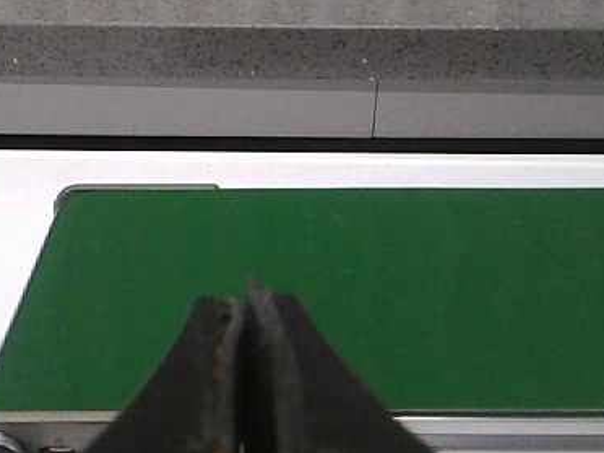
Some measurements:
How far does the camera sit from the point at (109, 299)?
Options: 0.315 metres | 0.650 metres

0.315 metres

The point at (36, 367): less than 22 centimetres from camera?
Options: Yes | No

No

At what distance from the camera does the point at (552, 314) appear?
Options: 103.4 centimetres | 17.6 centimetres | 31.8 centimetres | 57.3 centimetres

31.8 centimetres

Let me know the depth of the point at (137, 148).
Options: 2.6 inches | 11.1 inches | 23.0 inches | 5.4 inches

23.0 inches

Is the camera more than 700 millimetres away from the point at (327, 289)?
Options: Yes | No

No

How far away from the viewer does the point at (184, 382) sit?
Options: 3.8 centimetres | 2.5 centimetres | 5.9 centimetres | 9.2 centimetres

9.2 centimetres

